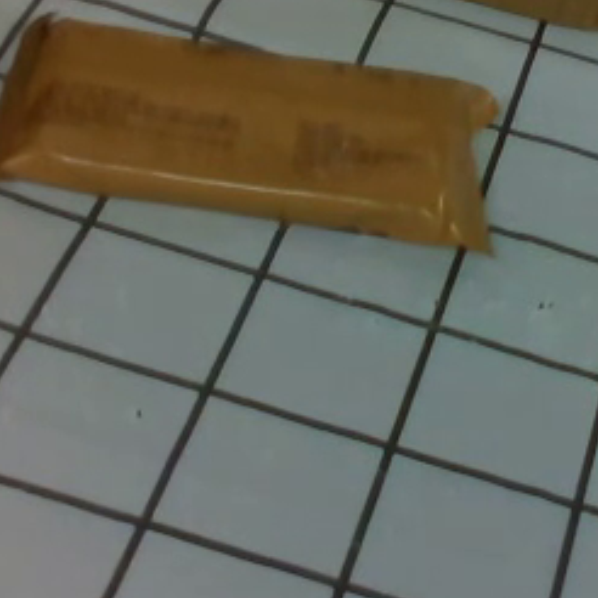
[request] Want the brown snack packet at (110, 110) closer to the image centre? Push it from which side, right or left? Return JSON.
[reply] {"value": "left"}
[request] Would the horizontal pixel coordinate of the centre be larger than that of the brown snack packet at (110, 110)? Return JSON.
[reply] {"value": "yes"}
